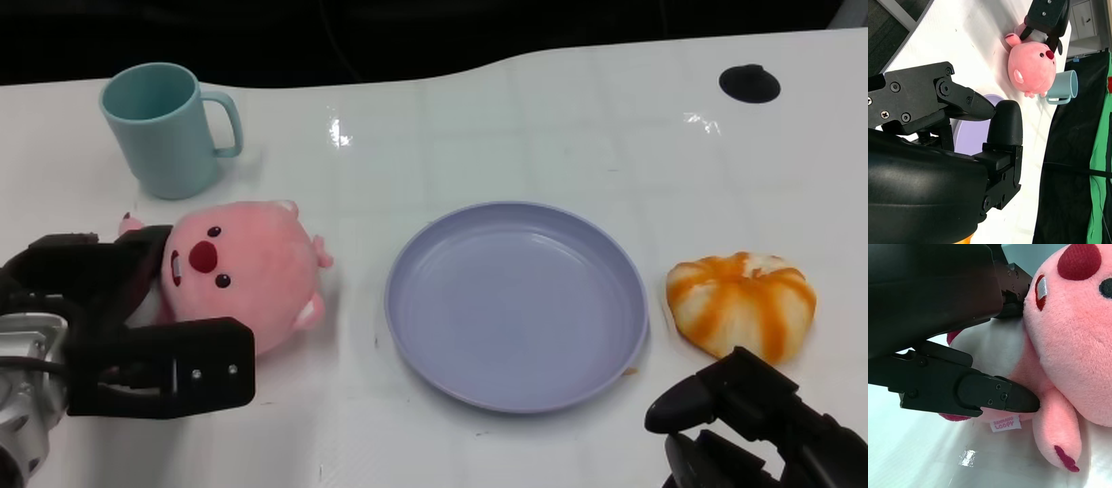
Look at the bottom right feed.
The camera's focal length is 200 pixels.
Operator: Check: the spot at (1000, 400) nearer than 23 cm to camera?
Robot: Yes
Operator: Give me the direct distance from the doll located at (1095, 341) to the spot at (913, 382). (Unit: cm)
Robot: 7.3
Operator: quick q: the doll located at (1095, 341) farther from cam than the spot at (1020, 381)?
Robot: No
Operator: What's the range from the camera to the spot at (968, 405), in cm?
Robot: 9.2
